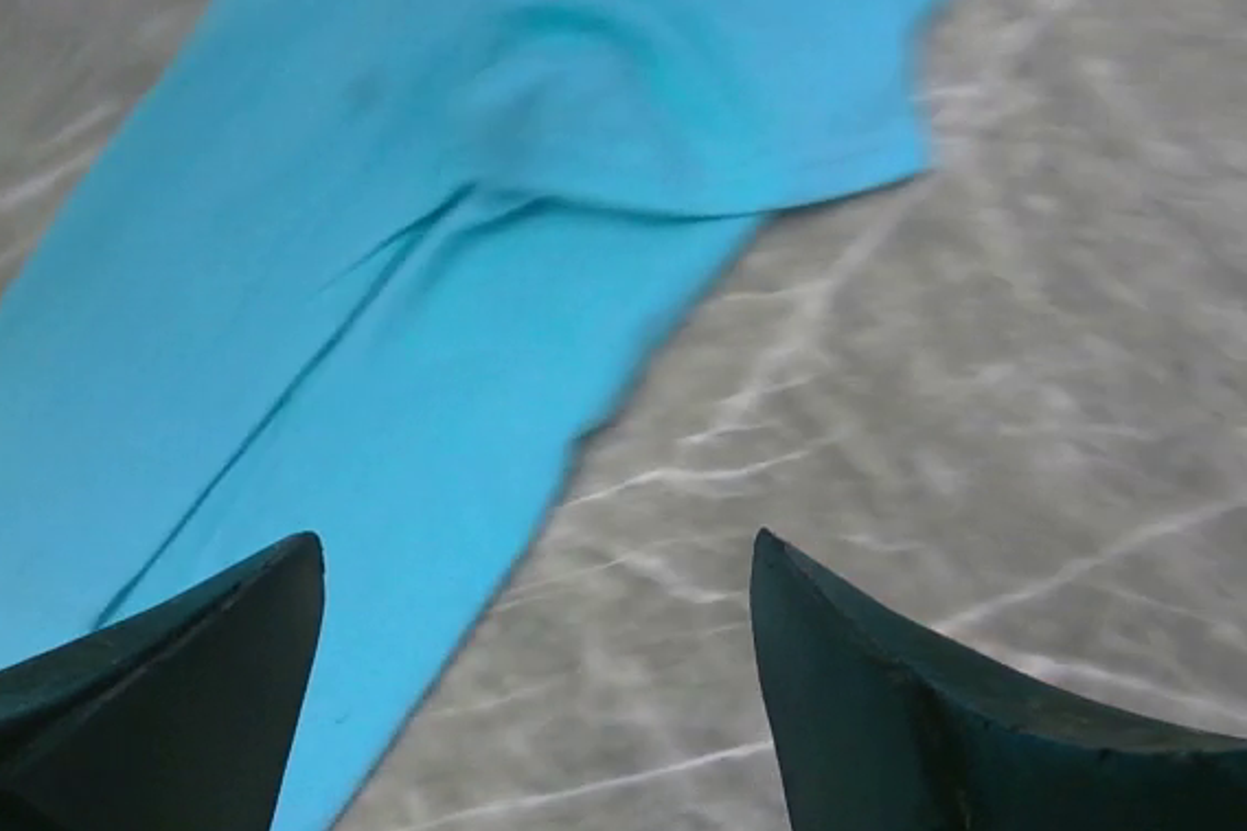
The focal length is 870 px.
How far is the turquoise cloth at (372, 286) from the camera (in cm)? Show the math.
Actual size ≈ 20.7 cm
Edges: (151, 94), (568, 456)
Size in the image = √((568 − 151)² + (456 − 94)²) = 552 px
Distance from the camera = focal length × actual size / size in the image = 870 × 20.7 / 552 = 32.6 cm
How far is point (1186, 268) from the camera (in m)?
0.29
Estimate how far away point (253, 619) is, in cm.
11.7
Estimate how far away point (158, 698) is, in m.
0.09
